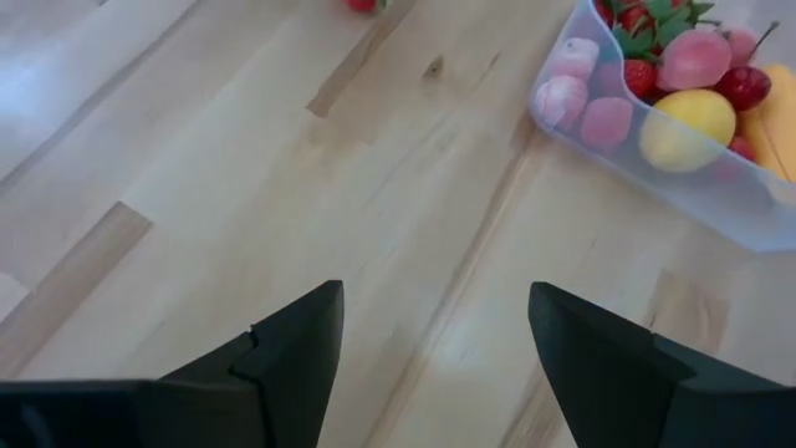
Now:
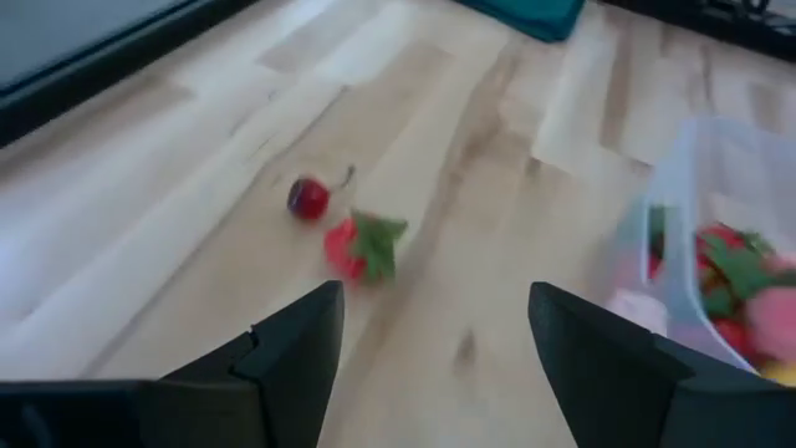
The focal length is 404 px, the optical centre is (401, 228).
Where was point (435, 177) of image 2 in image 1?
out of view
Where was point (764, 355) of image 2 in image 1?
[665, 91]
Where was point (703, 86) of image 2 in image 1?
out of view
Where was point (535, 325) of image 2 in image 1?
on the gripper
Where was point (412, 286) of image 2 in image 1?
[399, 22]
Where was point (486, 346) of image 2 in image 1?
[451, 72]
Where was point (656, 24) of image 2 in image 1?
out of view
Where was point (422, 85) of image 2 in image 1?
out of view
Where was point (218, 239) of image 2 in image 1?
out of view
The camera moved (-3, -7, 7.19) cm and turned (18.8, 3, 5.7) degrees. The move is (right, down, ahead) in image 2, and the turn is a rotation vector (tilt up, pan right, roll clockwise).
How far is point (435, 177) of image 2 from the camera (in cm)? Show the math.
Match in image 1: out of view, so can't triangulate
Estimated depth ~ 25.8 cm
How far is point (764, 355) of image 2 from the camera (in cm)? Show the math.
Match in image 1: (665, 91)
Lens distortion: small
With the camera's turn undone = (665, 91) rotated by (-18.8, -3, -5.7) degrees = (614, 208)
Shift in x = 614 - 764 = -150 px
Pixels from centre = 614 - 401 = 213 px
Depth = (focal length * move right - pixels from centre * move ahead) / shift = (404 * (-3) - 213 * 7.19) / (-150) = (-1212 - 1531.47) / (-150) = -2743.47 / (-150) = 18.3 cm
